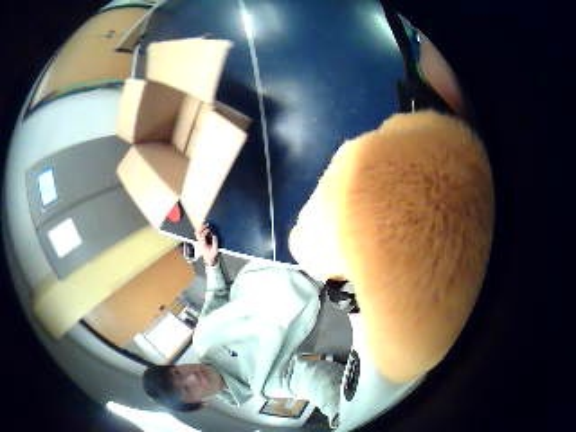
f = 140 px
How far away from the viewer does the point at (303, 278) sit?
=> About 463 mm.
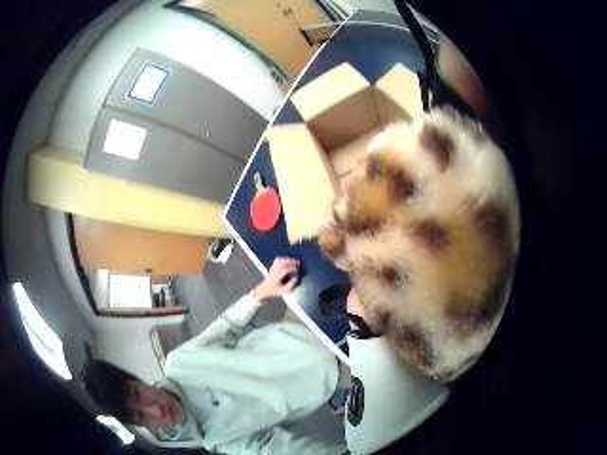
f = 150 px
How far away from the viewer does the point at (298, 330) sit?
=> About 429 mm.
